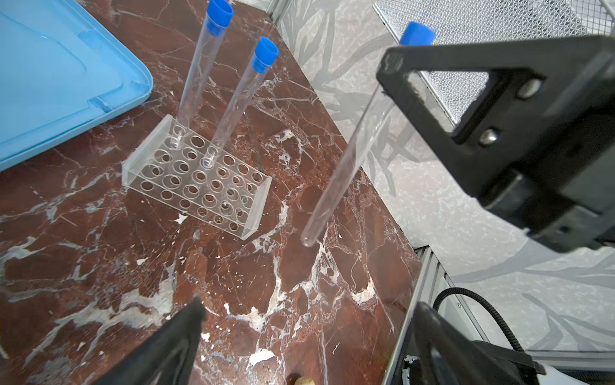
- the blue cap at (417,35) depth along approach from fingertips: 6.9 cm.
- the blue cap at (417,35) horizontal side vs hand: Right.
- TCP to the blue-capped test tube at (218,16) along tool axis: 12.3 cm.
- tool-frame planar gripper move to the blue-capped test tube at (218,16): Left: 5.8 cm, up: 12.2 cm.
- wrist frame vert delta from the tool axis to the blue cap at (417,35): Up: 10.5 cm.
